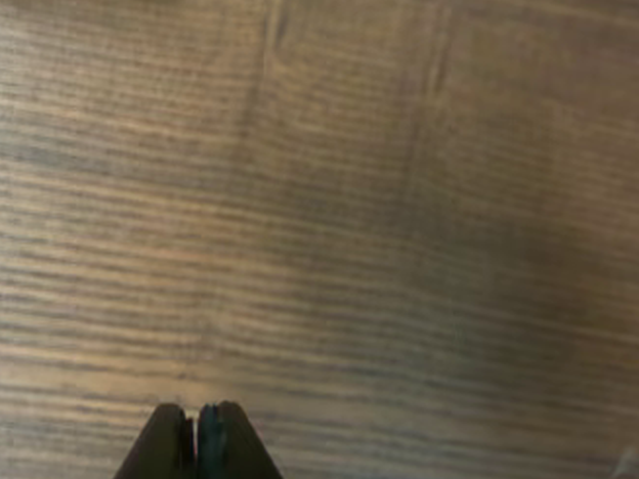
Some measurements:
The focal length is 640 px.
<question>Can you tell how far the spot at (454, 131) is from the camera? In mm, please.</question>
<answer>144 millimetres</answer>
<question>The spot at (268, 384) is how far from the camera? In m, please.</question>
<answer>0.136 metres</answer>
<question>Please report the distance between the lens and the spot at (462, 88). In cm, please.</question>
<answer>14.3 centimetres</answer>
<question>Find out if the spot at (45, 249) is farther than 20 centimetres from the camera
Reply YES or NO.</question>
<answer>NO</answer>
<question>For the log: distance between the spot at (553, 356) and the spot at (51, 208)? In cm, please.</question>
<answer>11.6 centimetres</answer>
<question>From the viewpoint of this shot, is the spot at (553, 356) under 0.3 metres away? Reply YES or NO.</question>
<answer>YES</answer>
